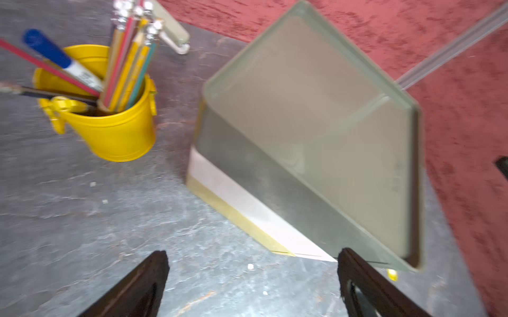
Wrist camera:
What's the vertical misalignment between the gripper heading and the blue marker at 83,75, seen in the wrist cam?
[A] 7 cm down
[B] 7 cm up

B

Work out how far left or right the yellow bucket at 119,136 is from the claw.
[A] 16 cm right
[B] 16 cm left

B

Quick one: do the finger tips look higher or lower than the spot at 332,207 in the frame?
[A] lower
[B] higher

A

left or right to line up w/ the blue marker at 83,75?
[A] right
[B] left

B

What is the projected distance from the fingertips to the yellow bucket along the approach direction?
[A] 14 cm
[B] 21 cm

A

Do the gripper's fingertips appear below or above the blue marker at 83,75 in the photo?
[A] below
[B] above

A

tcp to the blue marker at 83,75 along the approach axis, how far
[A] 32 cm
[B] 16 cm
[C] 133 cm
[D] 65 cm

B

